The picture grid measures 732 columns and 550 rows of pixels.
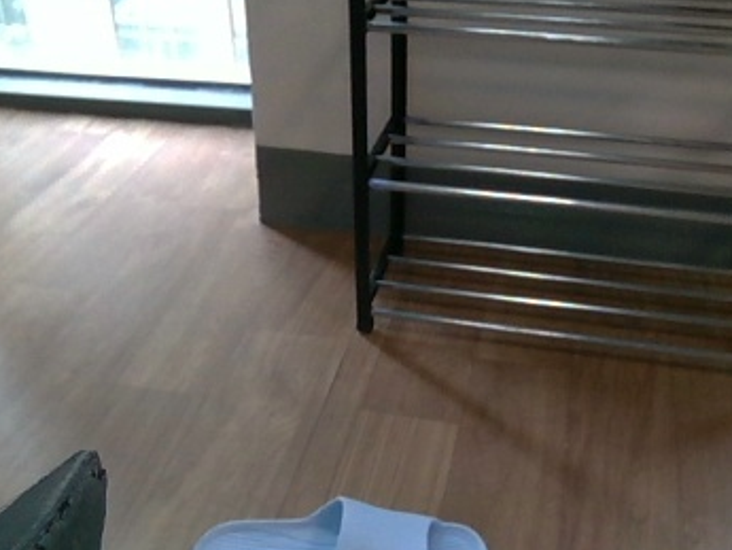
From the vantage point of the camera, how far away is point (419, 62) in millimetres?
1096

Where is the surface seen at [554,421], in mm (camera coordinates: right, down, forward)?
(193, 149, 855)

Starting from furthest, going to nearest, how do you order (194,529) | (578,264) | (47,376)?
(578,264)
(47,376)
(194,529)

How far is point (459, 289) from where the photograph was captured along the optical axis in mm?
1082

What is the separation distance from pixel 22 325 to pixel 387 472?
492 mm

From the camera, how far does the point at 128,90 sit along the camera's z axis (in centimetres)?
164.5

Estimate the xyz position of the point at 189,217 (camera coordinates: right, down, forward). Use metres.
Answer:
(-0.256, -0.083, 1.238)

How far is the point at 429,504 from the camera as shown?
76.5 centimetres

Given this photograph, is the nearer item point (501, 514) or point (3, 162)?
point (501, 514)

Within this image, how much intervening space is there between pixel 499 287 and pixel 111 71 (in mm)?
1065

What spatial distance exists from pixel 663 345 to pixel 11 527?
96.1 centimetres

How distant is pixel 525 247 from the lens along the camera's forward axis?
1185mm

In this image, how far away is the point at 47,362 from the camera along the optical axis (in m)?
0.947

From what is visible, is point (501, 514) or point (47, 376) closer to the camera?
point (501, 514)

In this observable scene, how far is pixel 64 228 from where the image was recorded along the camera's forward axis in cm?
121.0

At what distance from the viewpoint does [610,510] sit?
2.468ft

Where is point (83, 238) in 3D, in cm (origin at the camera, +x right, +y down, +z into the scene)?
(-39.2, -5.0, 118.6)

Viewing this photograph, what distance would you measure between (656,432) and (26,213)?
3.027 feet

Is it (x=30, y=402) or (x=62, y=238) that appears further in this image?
(x=62, y=238)

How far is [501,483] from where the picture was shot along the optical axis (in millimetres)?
785

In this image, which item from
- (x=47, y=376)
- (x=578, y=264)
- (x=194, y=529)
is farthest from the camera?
(x=578, y=264)

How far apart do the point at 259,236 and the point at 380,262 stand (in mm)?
189

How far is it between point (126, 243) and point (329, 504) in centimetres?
59.4
